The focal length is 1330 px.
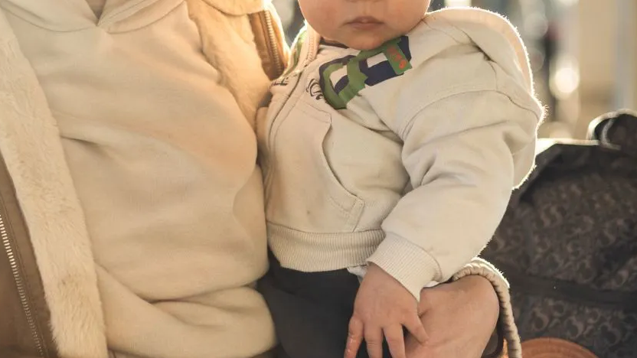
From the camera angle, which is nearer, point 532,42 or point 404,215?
point 404,215

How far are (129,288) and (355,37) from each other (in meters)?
0.40

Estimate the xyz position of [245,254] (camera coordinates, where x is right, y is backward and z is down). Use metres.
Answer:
(-0.07, -1.31, 0.07)

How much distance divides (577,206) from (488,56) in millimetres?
806

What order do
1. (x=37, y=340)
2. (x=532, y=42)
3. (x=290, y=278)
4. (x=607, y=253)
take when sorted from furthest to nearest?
(x=532, y=42) → (x=607, y=253) → (x=290, y=278) → (x=37, y=340)

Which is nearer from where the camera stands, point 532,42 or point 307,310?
point 307,310

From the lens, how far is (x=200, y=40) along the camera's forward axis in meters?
1.40

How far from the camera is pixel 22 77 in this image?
3.86ft

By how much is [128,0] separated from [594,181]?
3.52 feet

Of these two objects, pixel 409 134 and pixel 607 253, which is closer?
pixel 409 134

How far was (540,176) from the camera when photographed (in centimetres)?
220

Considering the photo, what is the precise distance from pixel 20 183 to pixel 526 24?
47.9ft

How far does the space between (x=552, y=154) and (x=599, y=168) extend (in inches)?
3.0

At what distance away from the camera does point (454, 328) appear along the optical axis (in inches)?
52.9

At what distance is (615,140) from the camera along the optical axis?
2.20 m

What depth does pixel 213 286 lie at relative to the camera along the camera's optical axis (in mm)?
1270

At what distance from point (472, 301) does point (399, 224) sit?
122 millimetres

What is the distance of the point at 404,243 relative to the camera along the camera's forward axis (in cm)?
130

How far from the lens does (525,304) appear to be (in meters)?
2.14

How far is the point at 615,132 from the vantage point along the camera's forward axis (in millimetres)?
2201

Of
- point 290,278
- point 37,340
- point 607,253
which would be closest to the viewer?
point 37,340

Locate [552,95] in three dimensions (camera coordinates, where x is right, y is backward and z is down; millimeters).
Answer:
(1947, -11451, -705)

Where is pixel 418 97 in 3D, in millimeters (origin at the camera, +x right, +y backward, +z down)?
(100, -1370, -83)
